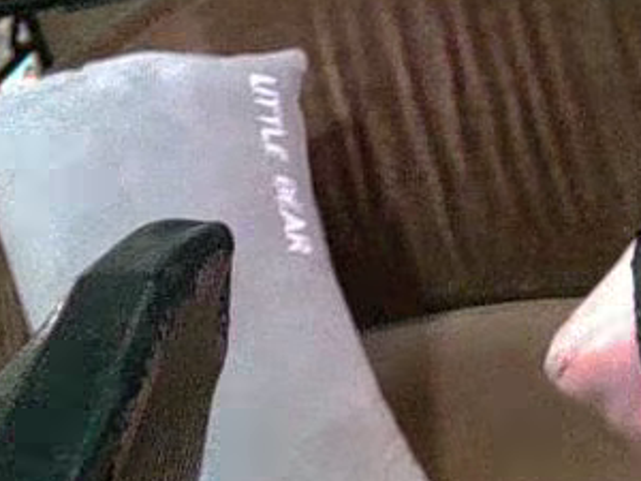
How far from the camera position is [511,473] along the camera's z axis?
641 millimetres

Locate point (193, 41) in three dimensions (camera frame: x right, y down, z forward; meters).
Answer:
(-0.114, -0.180, 0.783)

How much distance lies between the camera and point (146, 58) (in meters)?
0.640

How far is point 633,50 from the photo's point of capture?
72.2cm

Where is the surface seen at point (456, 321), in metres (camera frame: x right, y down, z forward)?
(0.129, 0.076, 0.820)

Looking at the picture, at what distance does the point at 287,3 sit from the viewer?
789 millimetres

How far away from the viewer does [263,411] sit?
1.824 ft

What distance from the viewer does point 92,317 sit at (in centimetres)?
7.5

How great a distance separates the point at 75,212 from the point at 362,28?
0.330 m

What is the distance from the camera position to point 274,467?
0.548m

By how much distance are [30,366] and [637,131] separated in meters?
0.734

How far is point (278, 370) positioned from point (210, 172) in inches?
5.63

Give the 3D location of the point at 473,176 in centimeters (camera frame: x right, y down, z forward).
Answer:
(14.0, -5.8, 78.4)

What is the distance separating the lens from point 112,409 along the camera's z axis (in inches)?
2.59

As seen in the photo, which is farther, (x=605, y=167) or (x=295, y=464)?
(x=605, y=167)

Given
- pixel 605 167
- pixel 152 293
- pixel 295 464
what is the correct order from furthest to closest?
pixel 605 167 → pixel 295 464 → pixel 152 293

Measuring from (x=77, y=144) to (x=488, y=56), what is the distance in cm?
36.9

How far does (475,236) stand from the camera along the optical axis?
2.628 feet

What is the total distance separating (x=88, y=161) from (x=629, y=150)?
45.1 centimetres

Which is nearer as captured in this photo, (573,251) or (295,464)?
(295,464)

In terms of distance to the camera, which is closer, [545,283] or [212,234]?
[212,234]

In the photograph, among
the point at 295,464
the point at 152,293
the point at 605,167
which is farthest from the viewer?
the point at 605,167

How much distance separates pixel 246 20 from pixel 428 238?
0.261m
